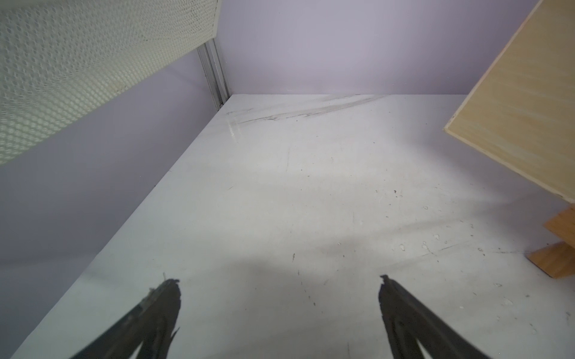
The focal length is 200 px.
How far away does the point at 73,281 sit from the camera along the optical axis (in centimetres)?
21.2

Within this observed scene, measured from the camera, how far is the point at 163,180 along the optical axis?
0.288 metres

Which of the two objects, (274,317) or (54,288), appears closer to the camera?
(274,317)

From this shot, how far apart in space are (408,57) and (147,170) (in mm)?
445

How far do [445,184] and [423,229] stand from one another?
68 millimetres

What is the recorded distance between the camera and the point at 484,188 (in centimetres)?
20.8

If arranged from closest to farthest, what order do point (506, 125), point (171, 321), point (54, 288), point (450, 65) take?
point (171, 321), point (506, 125), point (54, 288), point (450, 65)

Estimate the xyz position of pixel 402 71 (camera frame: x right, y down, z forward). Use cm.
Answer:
(20.9, -17.5, 35.5)

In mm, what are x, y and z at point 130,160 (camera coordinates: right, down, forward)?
(-197, -21, 260)

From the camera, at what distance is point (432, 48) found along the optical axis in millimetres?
324

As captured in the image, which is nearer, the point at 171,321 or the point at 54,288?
the point at 171,321

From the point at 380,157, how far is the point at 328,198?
0.094 meters

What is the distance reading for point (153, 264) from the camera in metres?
0.199

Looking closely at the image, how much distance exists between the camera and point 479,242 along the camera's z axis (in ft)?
0.568

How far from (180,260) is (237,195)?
86 millimetres

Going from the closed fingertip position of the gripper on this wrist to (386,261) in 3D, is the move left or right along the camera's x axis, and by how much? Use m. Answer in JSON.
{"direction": "right", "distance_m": 0.088}

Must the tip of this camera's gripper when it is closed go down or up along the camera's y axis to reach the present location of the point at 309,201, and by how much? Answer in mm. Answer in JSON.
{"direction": "up", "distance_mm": 25}

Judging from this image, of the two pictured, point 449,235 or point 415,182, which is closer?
point 449,235

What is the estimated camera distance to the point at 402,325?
82mm

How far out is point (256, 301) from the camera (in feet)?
0.540

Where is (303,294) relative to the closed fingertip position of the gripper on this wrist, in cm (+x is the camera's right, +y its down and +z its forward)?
(1.6, 3.9, 6.8)

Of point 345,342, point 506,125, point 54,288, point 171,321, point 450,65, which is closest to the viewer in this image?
point 171,321

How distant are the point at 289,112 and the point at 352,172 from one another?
177mm

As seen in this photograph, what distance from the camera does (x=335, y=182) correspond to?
23.9cm

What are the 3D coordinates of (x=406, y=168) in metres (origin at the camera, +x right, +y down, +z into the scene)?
(0.147, -0.010, 0.240)

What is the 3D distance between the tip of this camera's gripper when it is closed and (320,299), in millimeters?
81

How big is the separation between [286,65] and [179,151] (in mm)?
253
